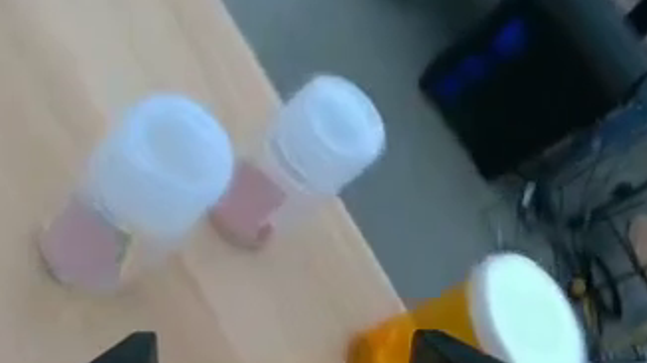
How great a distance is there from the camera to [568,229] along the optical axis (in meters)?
2.60

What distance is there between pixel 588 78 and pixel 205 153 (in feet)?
7.11

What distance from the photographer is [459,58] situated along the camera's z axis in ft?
7.76

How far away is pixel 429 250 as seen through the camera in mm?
1994

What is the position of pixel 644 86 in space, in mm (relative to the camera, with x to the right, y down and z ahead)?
(976, -286, 2206)

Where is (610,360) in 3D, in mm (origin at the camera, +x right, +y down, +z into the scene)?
(966, 616, 2315)

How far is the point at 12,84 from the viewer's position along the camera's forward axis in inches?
7.82

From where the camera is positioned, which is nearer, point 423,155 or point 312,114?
point 312,114

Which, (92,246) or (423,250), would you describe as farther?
(423,250)

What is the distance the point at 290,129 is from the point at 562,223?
2554 mm

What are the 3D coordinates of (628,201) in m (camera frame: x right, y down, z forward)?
(1.227, 0.093, 2.856)

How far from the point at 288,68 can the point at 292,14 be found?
0.801 feet

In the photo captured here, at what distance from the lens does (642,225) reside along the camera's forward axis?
274.9cm

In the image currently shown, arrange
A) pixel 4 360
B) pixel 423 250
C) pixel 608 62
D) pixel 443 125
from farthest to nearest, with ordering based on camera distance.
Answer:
1. pixel 443 125
2. pixel 608 62
3. pixel 423 250
4. pixel 4 360

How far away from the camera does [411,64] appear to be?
8.077ft

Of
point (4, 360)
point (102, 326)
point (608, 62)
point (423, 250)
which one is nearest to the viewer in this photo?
point (4, 360)

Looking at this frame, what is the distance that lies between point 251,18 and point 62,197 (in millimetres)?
1870

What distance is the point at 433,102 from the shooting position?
8.006 feet

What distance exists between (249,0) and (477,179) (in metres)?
1.00

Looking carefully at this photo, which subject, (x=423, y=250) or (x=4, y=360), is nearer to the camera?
(x=4, y=360)

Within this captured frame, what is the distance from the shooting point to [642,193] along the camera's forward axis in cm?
292.2

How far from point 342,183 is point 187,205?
6.4 centimetres

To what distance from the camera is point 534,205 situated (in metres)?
2.52
